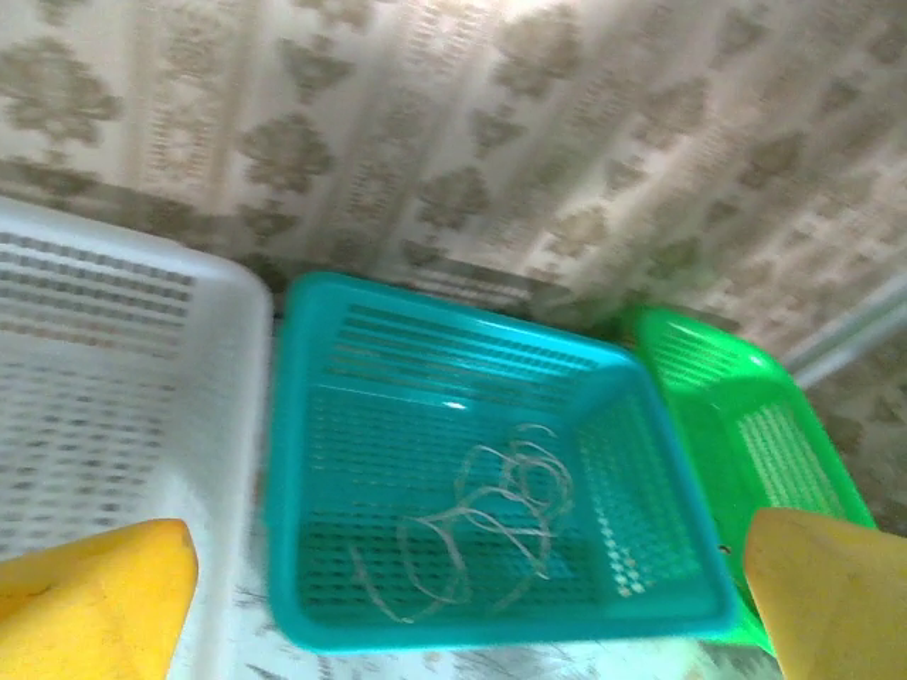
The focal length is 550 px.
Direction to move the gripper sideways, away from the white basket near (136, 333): right.
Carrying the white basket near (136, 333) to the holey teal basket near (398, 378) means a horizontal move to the right in the frame.
